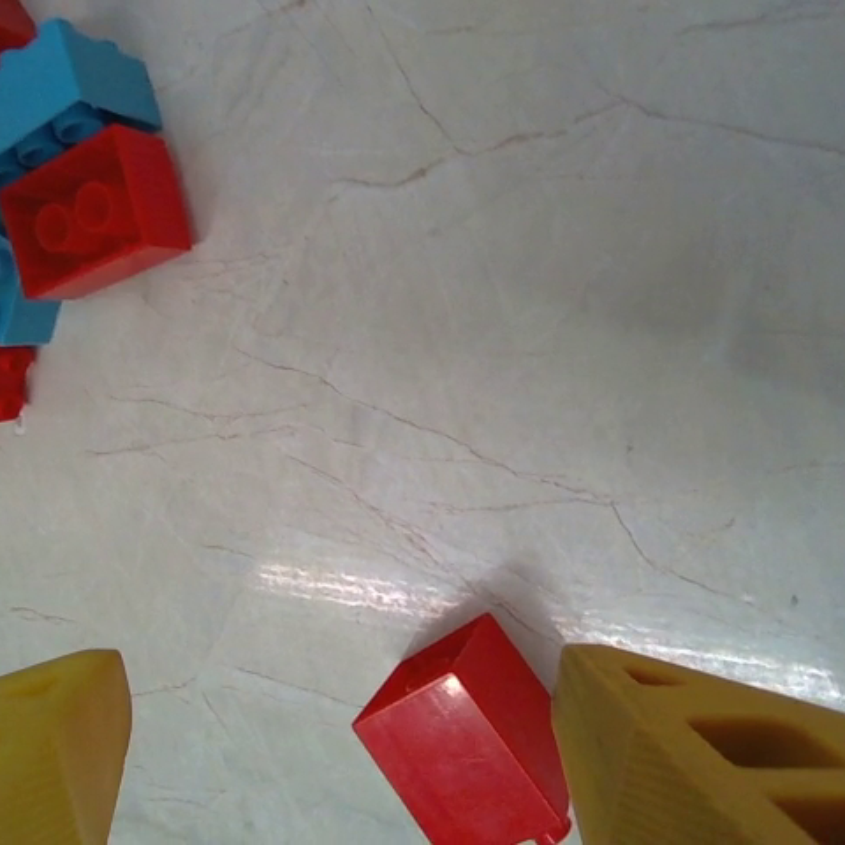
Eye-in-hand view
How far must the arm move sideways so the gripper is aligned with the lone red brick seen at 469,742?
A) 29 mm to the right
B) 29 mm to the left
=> A)
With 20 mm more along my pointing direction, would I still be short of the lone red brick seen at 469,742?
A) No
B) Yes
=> B)
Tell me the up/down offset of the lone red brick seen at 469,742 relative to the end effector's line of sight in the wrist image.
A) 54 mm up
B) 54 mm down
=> B)
